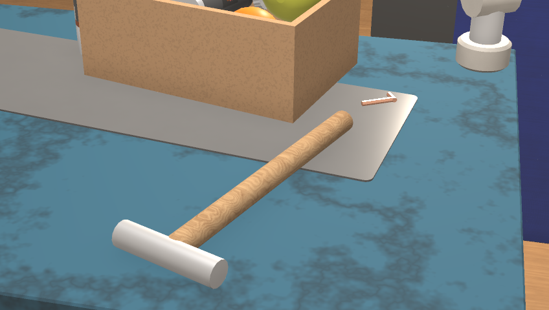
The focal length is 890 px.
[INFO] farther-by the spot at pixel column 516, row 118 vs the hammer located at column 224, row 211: 22.8 cm.
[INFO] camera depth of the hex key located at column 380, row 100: 107.8 cm.
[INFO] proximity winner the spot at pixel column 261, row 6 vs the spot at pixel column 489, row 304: The spot at pixel column 489, row 304.
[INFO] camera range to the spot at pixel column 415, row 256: 80.6 cm.
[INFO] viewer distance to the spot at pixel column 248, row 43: 101.2 cm.
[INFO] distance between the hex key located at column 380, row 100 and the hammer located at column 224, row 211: 33.0 cm.
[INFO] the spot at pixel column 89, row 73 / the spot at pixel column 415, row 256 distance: 53.7 cm.
